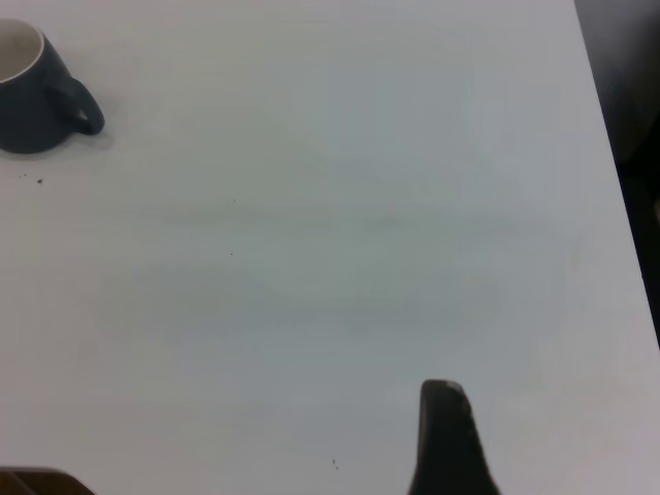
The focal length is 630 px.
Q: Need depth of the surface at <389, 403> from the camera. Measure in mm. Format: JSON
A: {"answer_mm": 464}
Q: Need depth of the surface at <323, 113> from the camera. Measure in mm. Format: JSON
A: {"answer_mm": 601}
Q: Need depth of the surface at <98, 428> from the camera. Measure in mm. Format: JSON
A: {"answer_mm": 453}
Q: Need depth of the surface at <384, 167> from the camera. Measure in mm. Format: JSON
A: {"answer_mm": 571}
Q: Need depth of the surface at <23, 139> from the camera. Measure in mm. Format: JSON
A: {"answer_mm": 551}
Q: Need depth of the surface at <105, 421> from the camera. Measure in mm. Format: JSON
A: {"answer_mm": 456}
